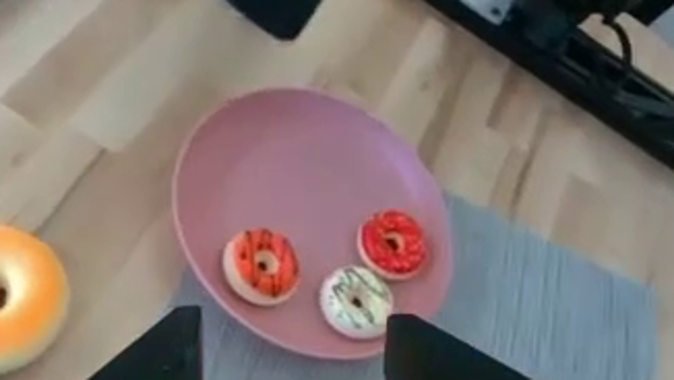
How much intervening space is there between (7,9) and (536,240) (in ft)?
1.429

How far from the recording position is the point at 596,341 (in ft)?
1.740

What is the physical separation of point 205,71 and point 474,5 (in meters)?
0.277

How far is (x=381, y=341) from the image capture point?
1.386 feet

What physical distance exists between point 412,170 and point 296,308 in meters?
0.141

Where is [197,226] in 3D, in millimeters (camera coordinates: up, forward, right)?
(-23, 413, -88)

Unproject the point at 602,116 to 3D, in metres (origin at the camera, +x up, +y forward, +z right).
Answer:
(0.067, 0.664, 0.243)

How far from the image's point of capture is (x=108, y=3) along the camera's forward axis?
1.601ft

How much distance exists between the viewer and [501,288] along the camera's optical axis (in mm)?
516

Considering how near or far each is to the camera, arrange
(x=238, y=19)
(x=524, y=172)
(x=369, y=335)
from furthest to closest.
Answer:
(x=524, y=172) → (x=238, y=19) → (x=369, y=335)

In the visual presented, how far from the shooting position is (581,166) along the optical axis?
624mm

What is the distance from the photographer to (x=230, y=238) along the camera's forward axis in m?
0.429

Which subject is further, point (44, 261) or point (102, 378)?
point (44, 261)

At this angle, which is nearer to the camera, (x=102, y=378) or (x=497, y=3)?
(x=102, y=378)

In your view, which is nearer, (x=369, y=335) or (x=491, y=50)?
(x=369, y=335)

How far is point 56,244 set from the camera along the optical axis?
38.4cm

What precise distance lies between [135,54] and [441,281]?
269 mm

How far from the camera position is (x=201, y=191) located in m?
0.428

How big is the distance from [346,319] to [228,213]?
0.103 meters

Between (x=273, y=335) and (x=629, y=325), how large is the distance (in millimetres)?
308

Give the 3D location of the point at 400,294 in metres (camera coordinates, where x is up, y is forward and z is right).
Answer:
(-0.070, 0.453, 0.040)

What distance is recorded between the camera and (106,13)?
0.483 m

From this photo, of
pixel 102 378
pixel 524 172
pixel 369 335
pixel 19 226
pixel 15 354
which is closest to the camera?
pixel 102 378
